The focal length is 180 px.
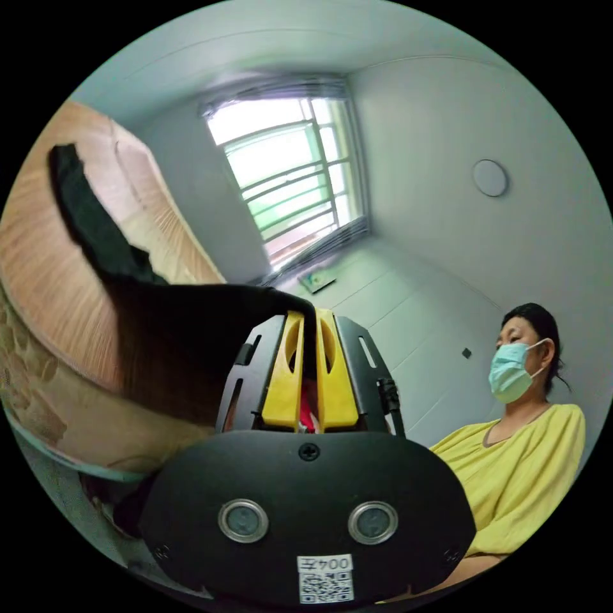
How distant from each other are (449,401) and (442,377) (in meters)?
0.318

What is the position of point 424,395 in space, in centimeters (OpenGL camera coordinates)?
(136.2, -98.3, -173.9)

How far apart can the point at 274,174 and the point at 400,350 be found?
3.164 meters

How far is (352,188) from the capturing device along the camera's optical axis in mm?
3067

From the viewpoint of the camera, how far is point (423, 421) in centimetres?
157.0

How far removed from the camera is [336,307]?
2761 mm

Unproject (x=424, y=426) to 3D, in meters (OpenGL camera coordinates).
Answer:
(1.290, -1.280, -1.525)

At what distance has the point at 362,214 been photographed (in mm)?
3530

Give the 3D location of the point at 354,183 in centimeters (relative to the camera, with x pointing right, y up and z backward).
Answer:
(91.7, 255.4, -300.2)

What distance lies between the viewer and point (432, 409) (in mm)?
1607

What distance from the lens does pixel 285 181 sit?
8.114ft

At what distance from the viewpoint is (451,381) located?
171.7 cm

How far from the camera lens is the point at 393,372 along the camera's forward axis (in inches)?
79.06

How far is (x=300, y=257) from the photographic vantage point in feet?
11.039
